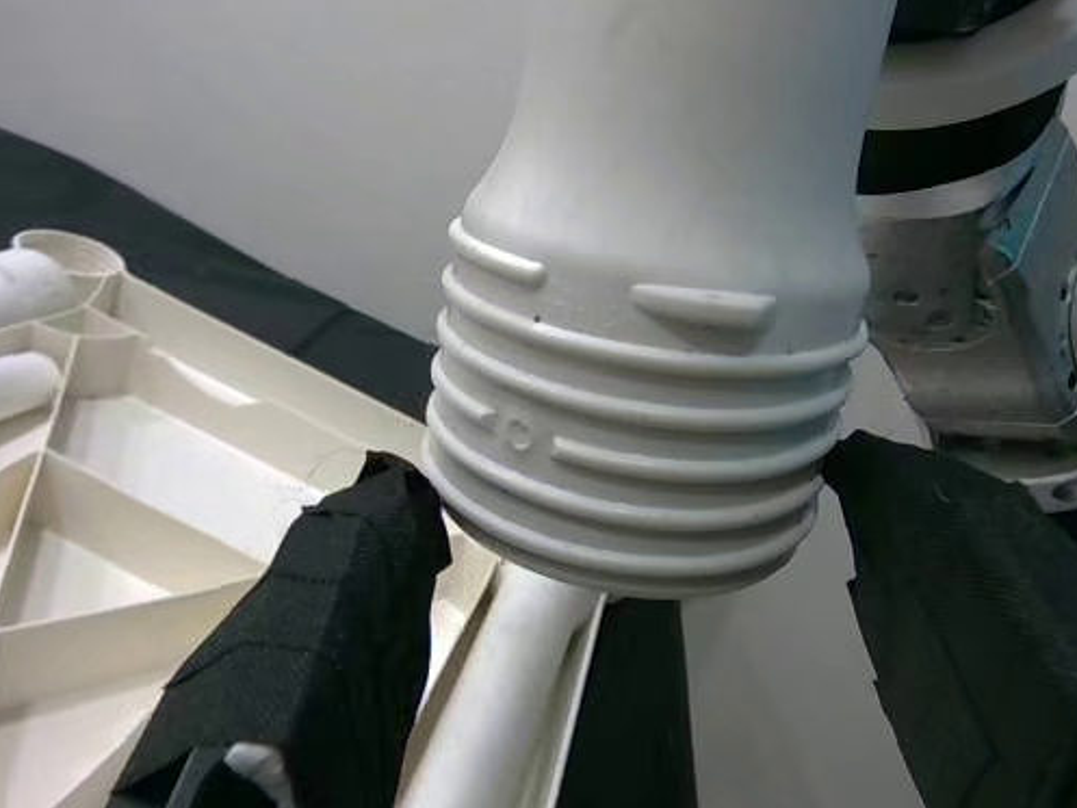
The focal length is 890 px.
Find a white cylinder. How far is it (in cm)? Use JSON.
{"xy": [651, 332], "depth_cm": 8.5}
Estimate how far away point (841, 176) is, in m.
0.092
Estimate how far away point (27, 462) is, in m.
0.320
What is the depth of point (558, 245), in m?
0.086
